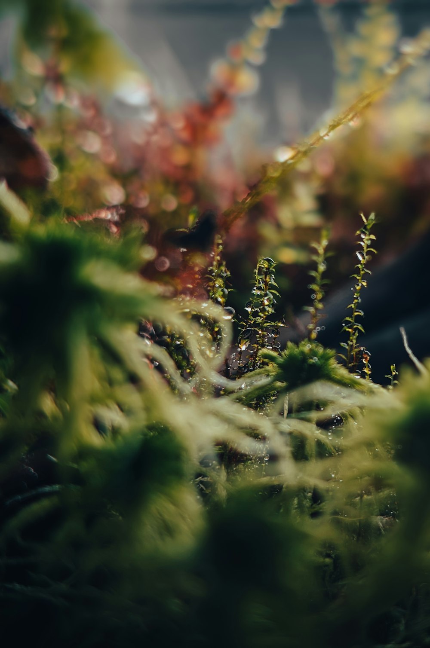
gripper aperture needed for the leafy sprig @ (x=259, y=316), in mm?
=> 6 mm.
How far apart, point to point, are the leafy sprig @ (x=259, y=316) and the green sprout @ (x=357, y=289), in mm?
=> 18 mm.
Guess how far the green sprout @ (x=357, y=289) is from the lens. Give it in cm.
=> 12.2 cm.
